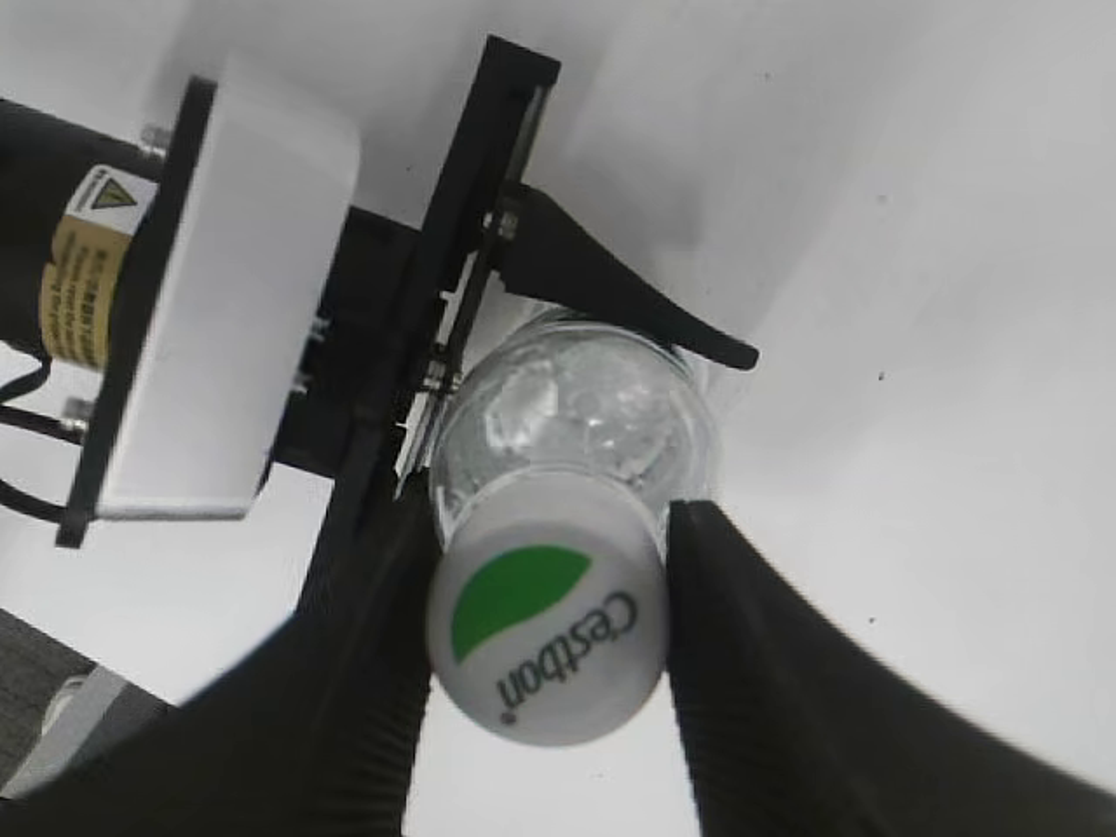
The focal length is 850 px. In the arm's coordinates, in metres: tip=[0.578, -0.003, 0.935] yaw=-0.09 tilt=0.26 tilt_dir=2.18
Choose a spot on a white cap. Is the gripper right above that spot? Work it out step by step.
White cap: at (543, 628)
Going straight down, the gripper lands at: (554, 566)
Gap right in the picture ≈ 0.002 m
Gap up in the picture ≈ 0.001 m
Picture right, in the arm's axes = (cos(yaw), sin(yaw)) = (cos(-0.09), sin(-0.09)) = (0.996, -0.090)
Picture up, in the arm's axes = (-sin(yaw), cos(yaw)) = (0.090, 0.996)
Move = gap right * picture right + gap up * picture up = 0.002 * (0.996, -0.090) + 0.001 * (0.090, 0.996) = (0.002, 0.001) m
Target = tip + move = (0.578, -0.003) + (0.002, 0.001) = (0.580, -0.002) m
Distance to move = sqrt(0.002^2 + 0.001^2) = 0.002 m
Lined up (within 0.02 m)? 0.002 < 0.02, so yes
